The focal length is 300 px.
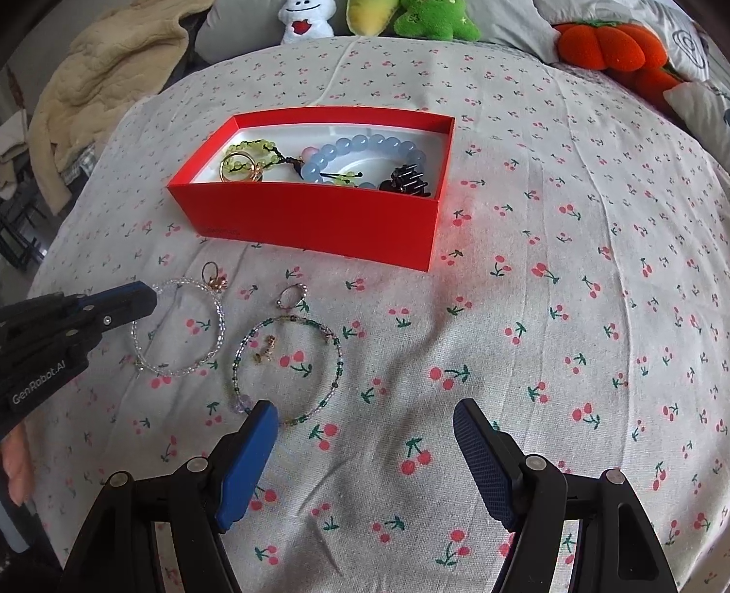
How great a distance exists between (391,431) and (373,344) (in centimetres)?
4.5

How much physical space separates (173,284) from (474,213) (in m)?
0.218

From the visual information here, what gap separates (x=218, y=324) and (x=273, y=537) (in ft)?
0.410

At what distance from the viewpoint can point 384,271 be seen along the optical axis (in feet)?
0.572

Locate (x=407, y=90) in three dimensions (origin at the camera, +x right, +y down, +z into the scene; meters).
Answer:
(0.047, -0.237, 0.281)

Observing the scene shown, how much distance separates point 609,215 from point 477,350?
0.586ft

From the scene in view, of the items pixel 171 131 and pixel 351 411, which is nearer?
pixel 351 411

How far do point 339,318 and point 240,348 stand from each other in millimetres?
60

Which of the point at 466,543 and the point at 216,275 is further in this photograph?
the point at 216,275

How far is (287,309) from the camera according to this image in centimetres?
16.7

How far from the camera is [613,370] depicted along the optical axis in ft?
0.403

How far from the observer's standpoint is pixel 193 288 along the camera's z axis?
0.601 feet

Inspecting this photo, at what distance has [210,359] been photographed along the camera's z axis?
0.157 m

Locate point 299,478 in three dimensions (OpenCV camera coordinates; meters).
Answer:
(-0.030, 0.083, 0.117)

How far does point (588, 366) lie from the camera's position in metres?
0.127

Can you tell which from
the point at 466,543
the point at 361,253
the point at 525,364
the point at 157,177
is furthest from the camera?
the point at 157,177

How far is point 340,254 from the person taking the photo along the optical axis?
0.184m

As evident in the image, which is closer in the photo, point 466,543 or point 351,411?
point 466,543

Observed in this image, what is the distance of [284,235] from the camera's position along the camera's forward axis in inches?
7.20

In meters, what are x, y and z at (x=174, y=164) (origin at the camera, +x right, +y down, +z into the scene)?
(-0.222, -0.162, 0.277)

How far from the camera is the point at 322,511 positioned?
107 millimetres

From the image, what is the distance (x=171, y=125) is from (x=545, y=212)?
1.811 feet

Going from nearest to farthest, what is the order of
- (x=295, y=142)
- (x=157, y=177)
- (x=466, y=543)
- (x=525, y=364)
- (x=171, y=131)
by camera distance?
(x=466, y=543), (x=525, y=364), (x=295, y=142), (x=157, y=177), (x=171, y=131)
